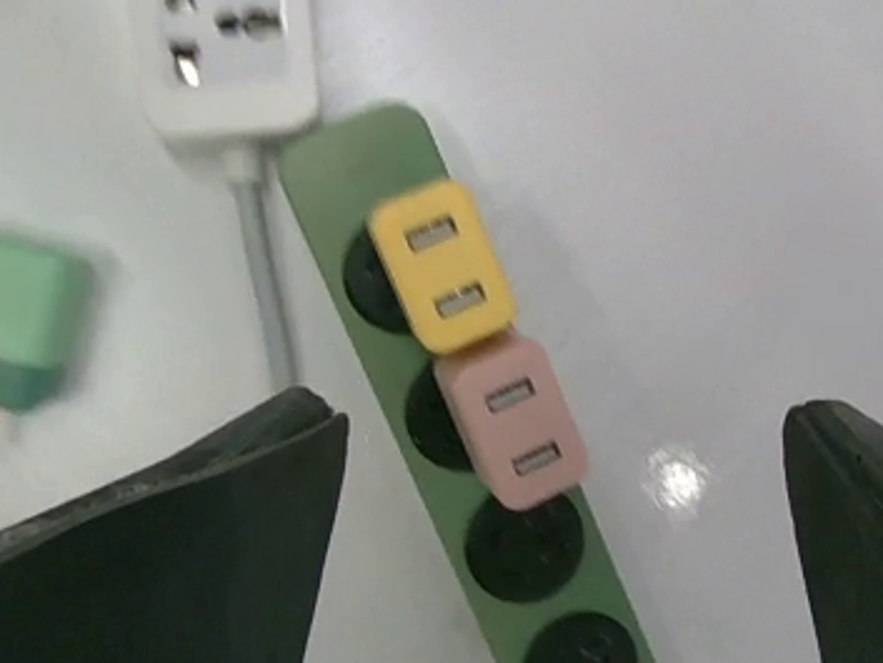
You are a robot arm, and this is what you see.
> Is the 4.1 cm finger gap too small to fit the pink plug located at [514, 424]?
No.
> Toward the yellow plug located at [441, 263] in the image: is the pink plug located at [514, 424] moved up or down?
Up.
